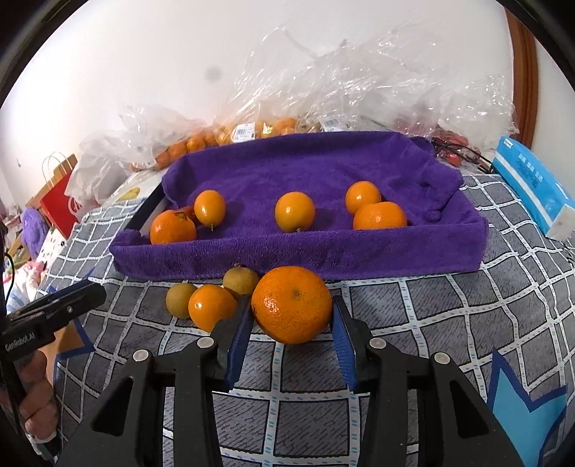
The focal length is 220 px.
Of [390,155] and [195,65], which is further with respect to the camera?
[195,65]

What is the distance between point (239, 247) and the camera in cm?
14.2

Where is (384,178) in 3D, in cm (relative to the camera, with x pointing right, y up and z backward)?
(10.4, 7.5, -22.7)

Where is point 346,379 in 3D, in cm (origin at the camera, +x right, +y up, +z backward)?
(2.1, -5.1, -7.0)

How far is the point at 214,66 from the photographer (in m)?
0.339

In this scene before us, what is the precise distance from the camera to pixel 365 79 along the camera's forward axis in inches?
9.73

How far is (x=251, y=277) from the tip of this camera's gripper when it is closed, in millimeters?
35

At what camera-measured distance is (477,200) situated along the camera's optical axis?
0.616 ft

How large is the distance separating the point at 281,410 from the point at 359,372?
0.061 meters

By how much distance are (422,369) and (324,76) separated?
40.9 centimetres

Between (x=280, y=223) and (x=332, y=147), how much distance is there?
17.0 centimetres

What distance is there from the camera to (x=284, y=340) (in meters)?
0.100

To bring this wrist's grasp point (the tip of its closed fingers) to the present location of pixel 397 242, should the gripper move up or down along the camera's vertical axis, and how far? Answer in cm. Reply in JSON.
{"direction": "up", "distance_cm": 3.8}

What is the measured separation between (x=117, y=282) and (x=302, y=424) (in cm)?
21.3

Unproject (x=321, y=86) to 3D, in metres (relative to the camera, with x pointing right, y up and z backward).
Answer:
(0.049, 0.270, -0.305)

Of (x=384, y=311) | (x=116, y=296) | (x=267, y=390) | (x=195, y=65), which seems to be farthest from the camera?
(x=195, y=65)

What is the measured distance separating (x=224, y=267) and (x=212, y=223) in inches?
2.31

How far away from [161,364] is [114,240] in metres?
0.167

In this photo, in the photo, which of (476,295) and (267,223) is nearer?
(476,295)

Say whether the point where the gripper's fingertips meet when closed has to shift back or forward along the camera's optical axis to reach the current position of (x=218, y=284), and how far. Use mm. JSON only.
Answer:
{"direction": "forward", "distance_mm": 33}

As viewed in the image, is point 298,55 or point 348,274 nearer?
point 348,274

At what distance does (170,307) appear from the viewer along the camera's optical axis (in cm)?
13.4

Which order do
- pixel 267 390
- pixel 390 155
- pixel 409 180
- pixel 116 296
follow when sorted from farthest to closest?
pixel 390 155 → pixel 409 180 → pixel 116 296 → pixel 267 390

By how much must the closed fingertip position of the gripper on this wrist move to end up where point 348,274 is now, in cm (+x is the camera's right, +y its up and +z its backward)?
(3.7, 1.6, -1.8)

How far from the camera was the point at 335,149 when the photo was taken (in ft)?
0.920

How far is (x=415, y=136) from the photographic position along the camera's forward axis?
27.1 cm

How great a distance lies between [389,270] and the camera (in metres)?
0.142
